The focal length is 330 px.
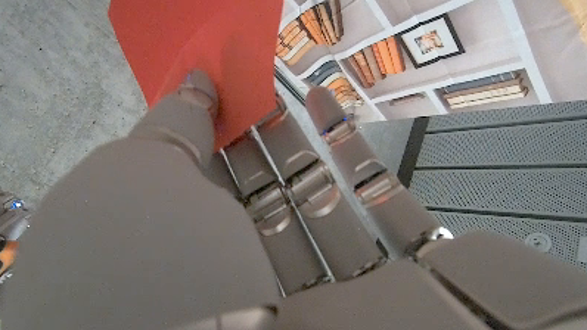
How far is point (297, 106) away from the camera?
3.774 feet

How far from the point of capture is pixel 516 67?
25.92 inches

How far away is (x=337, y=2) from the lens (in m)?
0.709

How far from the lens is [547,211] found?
4.019 ft

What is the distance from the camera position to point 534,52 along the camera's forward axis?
61.9 centimetres

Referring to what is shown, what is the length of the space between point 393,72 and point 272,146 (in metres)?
0.749

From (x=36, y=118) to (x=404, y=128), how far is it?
153.3 centimetres

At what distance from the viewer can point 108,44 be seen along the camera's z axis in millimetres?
775

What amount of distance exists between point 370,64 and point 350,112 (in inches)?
8.76

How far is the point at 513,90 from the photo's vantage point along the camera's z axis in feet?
2.314

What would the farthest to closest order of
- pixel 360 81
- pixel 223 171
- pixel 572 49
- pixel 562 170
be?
pixel 562 170 → pixel 360 81 → pixel 572 49 → pixel 223 171

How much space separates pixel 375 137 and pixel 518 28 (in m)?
0.969

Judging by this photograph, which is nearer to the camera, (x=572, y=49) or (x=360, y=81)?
(x=572, y=49)

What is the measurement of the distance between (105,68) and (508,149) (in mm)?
1479

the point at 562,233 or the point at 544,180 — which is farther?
the point at 544,180

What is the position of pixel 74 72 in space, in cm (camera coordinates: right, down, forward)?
(-48.9, -18.6, 72.3)

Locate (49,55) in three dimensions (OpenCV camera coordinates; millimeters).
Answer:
(-522, -213, 693)

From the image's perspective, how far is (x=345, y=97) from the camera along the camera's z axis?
97.1cm

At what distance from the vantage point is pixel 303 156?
12.1 cm

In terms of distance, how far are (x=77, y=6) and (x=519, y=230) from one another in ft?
4.933

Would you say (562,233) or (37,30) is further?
(562,233)

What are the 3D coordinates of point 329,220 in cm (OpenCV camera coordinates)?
(1.2, 1.8, 11.3)

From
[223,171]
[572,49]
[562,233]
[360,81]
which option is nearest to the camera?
[223,171]
